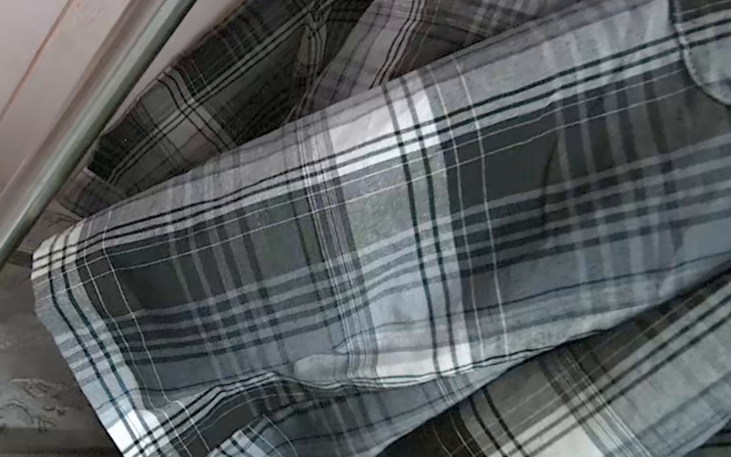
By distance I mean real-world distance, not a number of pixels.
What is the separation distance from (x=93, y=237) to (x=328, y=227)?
0.348ft

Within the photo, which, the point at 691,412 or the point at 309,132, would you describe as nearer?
the point at 309,132

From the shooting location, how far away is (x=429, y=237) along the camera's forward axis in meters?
0.271

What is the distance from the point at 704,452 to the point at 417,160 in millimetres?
187

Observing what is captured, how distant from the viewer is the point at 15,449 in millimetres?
366

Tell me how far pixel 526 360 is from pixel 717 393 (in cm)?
7.2

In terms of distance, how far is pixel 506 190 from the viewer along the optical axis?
0.881ft

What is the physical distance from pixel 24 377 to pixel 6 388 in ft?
0.059

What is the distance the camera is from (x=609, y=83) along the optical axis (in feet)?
0.870

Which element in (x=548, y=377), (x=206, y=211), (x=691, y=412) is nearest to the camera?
(x=206, y=211)

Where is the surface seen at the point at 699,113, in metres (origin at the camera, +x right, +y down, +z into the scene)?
(0.118, -0.039, 0.262)

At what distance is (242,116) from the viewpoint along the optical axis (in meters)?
0.446

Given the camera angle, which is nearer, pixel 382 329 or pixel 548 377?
pixel 382 329

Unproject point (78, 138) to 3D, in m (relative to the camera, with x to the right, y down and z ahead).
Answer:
(-0.137, -0.040, 0.281)

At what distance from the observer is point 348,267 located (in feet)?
0.875

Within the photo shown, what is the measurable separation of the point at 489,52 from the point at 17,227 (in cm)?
23.5

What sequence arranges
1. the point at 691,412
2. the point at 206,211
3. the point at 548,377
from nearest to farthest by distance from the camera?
the point at 206,211, the point at 691,412, the point at 548,377

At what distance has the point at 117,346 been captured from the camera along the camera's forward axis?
270 millimetres

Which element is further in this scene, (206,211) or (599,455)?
(599,455)

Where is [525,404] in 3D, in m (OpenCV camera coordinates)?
(0.071, 0.078, 0.310)

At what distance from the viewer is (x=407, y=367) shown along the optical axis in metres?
0.286

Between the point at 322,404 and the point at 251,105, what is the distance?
8.60 inches

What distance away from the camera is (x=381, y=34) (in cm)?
35.3
